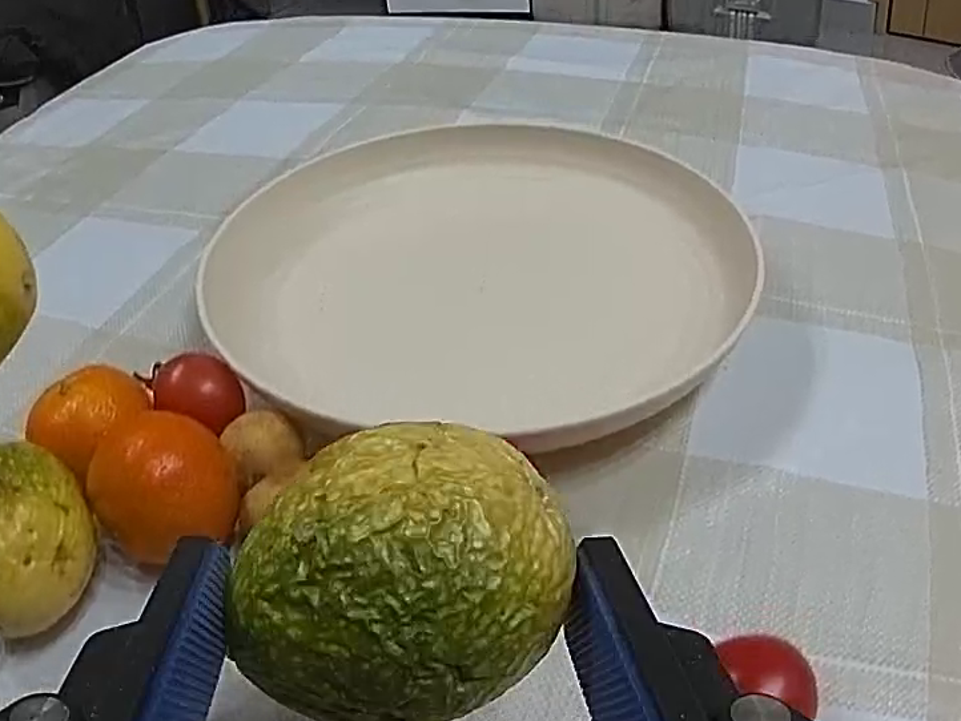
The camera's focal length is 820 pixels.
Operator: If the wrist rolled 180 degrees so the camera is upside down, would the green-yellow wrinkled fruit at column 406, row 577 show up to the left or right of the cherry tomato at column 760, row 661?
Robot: Right.
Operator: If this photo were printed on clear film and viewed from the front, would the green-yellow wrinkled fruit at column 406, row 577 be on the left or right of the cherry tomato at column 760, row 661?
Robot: Left.
